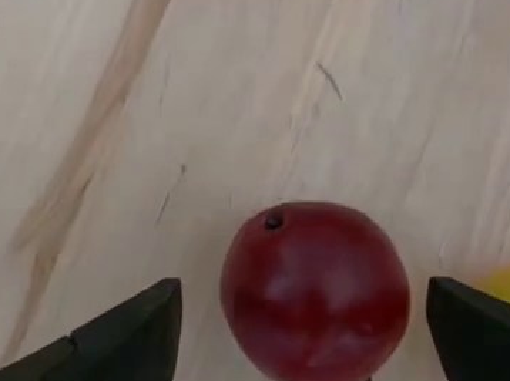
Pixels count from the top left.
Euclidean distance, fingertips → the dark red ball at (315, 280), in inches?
0.3 in.
